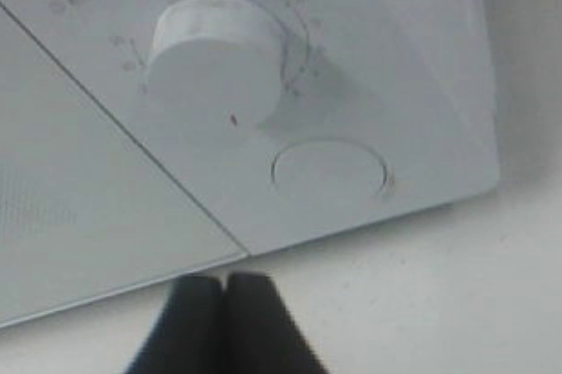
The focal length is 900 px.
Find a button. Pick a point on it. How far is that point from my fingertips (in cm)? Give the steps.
Where the fingertips would meet: at (223, 339), depth ≈ 12.0 cm
Button: at (331, 170), depth ≈ 28.3 cm
Forward = object depth - fingertip depth = 28.3 - 12.0 = 16.3 cm
Right of the fingertips ≈ 3.4 cm
Down from the fingertips ≈ -1.1 cm
Straight-line distance = √(forward² + right² + down²) = √(16.3² + 3.4² + (-1.1)²) = 16.7 cm
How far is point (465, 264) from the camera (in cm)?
29.2
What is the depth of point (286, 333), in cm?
10.0
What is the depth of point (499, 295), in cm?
27.7
